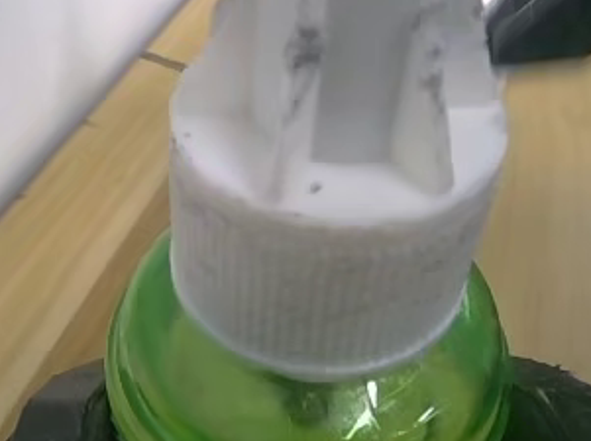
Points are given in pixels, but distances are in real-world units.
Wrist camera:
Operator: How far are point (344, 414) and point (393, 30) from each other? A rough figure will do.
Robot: 0.03 m
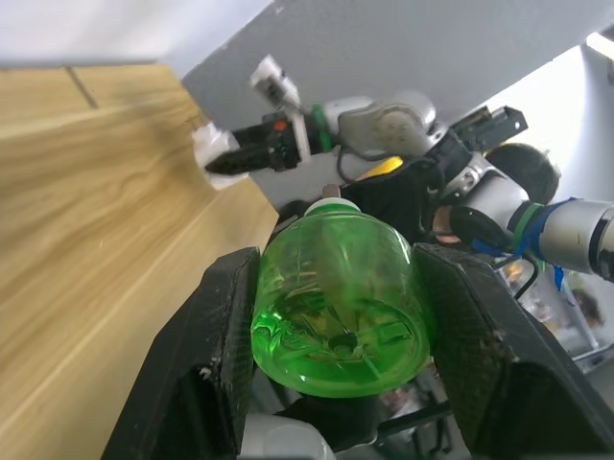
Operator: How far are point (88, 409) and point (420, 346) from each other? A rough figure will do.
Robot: 0.22 m
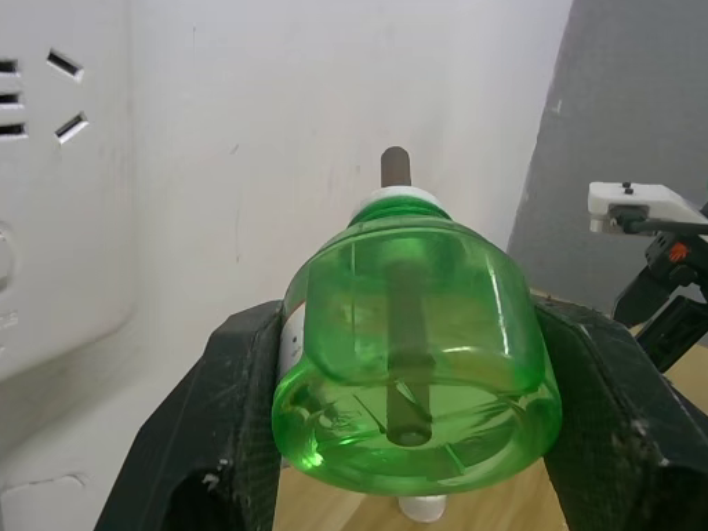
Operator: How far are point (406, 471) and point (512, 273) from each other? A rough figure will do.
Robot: 0.03 m
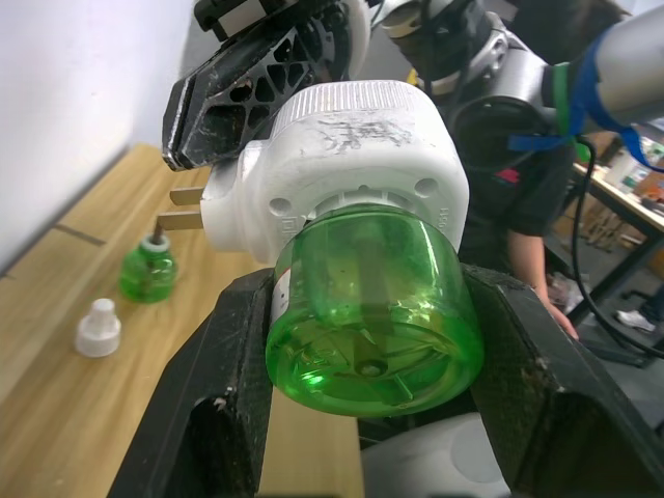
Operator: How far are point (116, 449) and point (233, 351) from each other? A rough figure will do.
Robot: 0.23 m
